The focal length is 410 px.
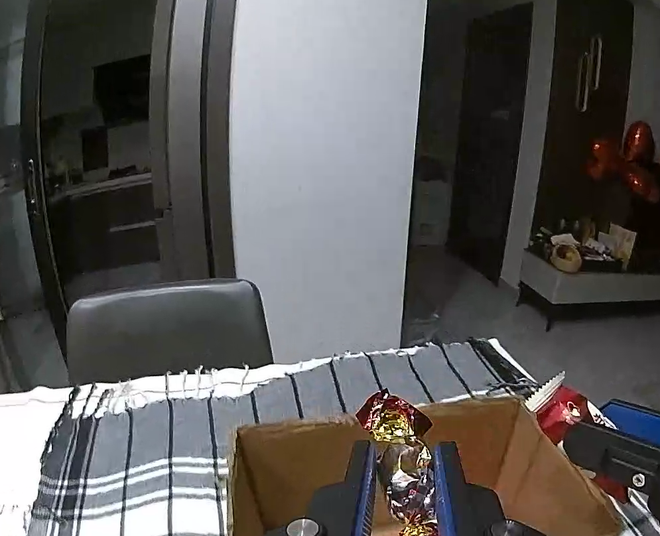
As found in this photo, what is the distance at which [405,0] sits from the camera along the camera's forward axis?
1.106m

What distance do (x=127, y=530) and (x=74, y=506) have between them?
0.088 m

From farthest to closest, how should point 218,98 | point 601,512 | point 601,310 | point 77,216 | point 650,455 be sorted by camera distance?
point 77,216
point 601,310
point 218,98
point 601,512
point 650,455

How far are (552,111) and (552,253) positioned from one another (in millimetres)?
870

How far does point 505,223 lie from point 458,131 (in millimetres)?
1084

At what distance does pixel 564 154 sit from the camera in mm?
2134

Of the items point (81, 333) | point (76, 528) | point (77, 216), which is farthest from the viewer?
point (77, 216)

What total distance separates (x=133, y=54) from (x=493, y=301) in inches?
134.52

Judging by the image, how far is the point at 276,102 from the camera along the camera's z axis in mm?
1179

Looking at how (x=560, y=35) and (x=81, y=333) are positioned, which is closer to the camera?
(x=81, y=333)

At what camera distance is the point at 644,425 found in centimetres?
11.9

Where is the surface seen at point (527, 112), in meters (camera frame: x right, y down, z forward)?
(1.200, -1.065, 2.287)

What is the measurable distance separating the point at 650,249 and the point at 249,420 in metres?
3.007

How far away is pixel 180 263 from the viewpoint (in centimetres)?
151.3

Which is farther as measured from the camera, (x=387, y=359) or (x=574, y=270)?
(x=574, y=270)

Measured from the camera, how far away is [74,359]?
0.593 metres

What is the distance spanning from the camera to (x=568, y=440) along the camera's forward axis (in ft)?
0.401

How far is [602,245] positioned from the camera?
214.2 cm

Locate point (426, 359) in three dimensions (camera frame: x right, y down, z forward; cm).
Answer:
(14.9, 14.2, 61.1)

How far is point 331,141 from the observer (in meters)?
1.251

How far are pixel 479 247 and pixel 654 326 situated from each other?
1.488 m

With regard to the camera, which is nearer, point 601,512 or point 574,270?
point 601,512

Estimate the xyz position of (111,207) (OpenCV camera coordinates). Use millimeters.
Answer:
(-1767, -555, 2950)
